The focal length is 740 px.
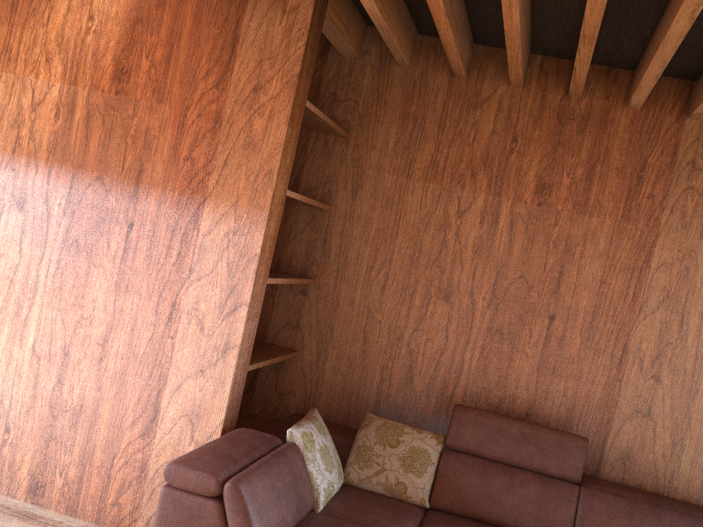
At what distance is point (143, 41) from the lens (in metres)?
3.11

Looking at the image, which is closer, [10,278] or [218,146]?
[218,146]

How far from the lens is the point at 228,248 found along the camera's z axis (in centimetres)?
300

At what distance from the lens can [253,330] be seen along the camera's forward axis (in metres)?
3.07

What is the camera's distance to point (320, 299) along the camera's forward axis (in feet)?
12.4

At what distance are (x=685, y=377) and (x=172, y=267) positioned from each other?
2.36m

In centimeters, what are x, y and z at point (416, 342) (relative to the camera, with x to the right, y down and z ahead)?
(33, 40, 365)

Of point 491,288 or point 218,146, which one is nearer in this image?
point 218,146

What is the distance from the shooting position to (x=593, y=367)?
135 inches

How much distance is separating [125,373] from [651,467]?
241cm

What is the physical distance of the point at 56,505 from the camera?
3.15 meters

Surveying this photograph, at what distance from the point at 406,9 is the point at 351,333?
1564 millimetres

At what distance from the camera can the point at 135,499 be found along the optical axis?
3062 mm

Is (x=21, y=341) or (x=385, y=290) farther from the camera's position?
(x=385, y=290)

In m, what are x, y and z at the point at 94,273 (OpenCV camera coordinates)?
(-1.07, 0.04, 3.13)

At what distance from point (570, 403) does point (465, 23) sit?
5.97 ft

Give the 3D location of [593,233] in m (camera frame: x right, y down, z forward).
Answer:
(1.15, -0.14, 3.46)

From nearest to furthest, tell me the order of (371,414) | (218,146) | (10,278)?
(218,146), (10,278), (371,414)

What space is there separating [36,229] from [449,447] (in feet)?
6.72

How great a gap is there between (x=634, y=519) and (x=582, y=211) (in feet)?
4.63

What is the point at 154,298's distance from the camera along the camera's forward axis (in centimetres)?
307

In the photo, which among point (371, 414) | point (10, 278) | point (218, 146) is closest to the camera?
point (218, 146)

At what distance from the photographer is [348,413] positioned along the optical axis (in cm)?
372
